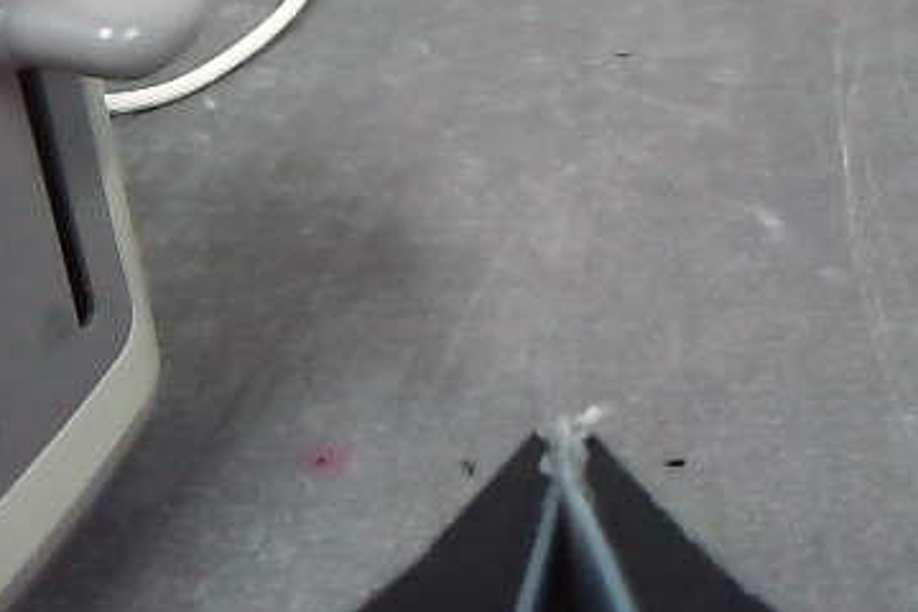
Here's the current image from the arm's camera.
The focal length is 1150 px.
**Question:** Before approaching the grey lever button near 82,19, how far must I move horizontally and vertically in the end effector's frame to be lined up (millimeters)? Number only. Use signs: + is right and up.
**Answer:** (-82, 36)

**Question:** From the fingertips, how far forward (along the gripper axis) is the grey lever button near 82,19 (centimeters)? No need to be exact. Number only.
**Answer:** 8

